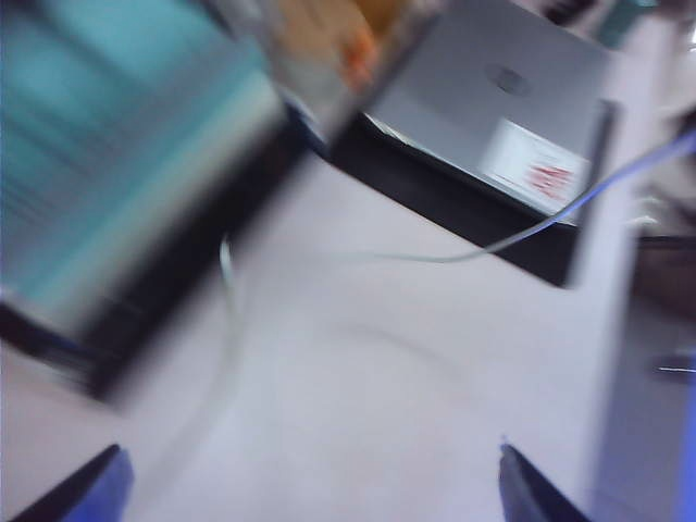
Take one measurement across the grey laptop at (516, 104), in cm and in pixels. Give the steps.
Actual span ≈ 22.1 cm
Edge pixels: (414, 51), (592, 143)
Span in pixels = sqrt((592 - 414)^2 + (143 - 51)^2) = 200 px
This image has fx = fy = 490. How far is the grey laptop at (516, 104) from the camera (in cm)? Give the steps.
Depth = focal length * actual span / span in pixels = 490 * 22.1 / 200 = 54.1 cm
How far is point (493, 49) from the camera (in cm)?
58.8
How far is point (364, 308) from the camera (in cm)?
40.6
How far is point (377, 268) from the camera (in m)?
0.428
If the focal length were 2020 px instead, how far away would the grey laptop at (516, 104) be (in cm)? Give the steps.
Depth = focal length * actual span / span in pixels = 2020 * 22.1 / 200 = 223.2 cm
